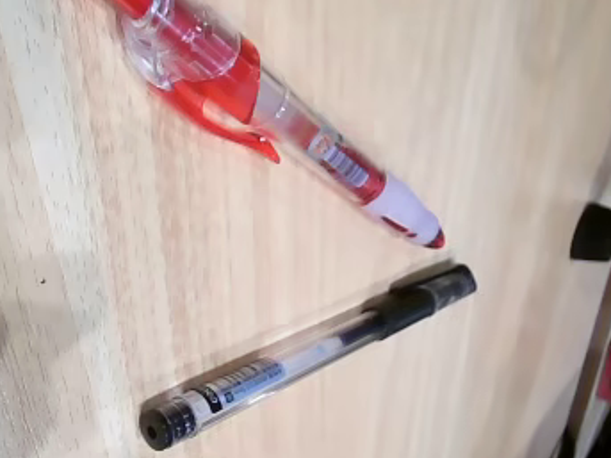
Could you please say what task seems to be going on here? It isn't certain, but the robot may be about to pick up or sort the pens on the surface.
Is pixel (x=139, y=348) farther from the camera than pixel (x=540, y=127)? no
Camera-to-red pen at (x=250, y=89) range? 14.0 centimeters
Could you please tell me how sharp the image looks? The image looks rather soft and slightly blurry, so the small print is hard to read.
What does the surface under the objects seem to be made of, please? It seems to be made of light wood or a wood-effect laminate.
